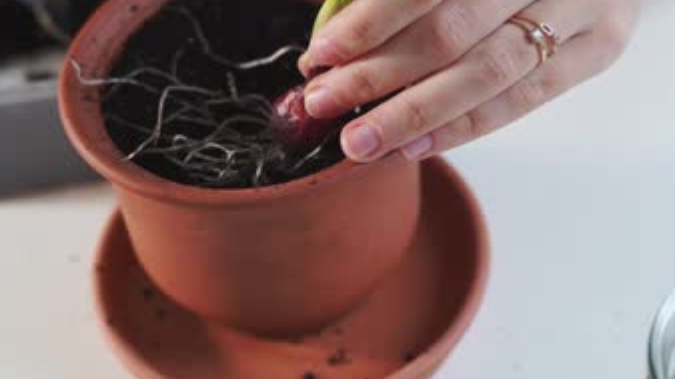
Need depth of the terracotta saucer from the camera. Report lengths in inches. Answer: 23.6 in
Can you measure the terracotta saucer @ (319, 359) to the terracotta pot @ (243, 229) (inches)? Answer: 3.1 in
